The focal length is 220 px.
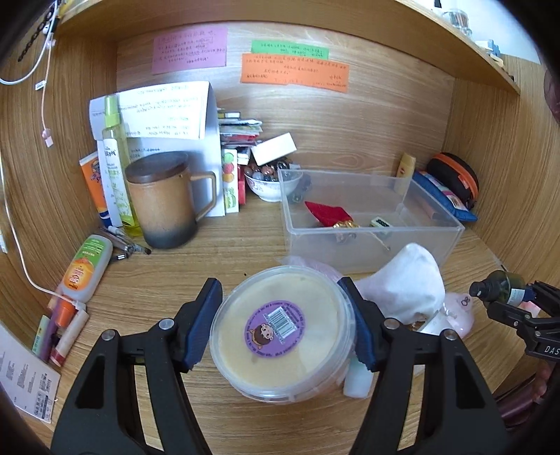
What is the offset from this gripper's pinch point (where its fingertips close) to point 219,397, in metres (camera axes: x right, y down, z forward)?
(-0.050, 0.108, 0.001)

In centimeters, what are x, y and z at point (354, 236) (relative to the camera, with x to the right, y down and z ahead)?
(7.7, 1.0, 21.4)

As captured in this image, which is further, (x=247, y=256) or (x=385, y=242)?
(x=247, y=256)

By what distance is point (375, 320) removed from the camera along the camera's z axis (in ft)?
0.251

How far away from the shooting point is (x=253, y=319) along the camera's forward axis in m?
0.093

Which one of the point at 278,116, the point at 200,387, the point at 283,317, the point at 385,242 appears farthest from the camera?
the point at 278,116

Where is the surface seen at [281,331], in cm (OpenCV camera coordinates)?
(0.1, 4.6, 8.6)

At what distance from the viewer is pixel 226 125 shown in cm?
30.2

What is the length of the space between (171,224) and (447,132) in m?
0.657

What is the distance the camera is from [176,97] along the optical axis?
0.633ft

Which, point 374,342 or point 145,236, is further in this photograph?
point 145,236

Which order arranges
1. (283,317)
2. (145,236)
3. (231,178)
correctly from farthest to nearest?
(231,178), (145,236), (283,317)

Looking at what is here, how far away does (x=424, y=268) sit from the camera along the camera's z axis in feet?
0.501

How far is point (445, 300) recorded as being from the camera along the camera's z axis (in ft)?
0.573

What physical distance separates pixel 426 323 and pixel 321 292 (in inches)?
4.67

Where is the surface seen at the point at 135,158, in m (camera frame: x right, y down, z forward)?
(-0.221, -0.104, 0.265)

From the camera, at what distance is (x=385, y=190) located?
0.360 metres

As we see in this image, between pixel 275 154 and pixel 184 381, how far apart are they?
0.340m

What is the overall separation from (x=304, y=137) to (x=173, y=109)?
27.5cm

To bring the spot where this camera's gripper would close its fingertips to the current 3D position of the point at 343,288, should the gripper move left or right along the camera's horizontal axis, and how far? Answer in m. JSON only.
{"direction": "right", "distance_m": 0.031}

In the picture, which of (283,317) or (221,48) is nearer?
(283,317)

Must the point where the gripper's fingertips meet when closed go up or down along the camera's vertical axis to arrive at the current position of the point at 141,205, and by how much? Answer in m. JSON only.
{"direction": "up", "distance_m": 0.060}

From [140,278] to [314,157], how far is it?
38.8 centimetres

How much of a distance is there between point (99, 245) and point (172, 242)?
0.115 metres

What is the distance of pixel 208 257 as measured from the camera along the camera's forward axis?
269mm

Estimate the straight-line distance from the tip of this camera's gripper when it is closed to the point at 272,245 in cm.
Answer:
16.6

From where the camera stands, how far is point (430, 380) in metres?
0.050
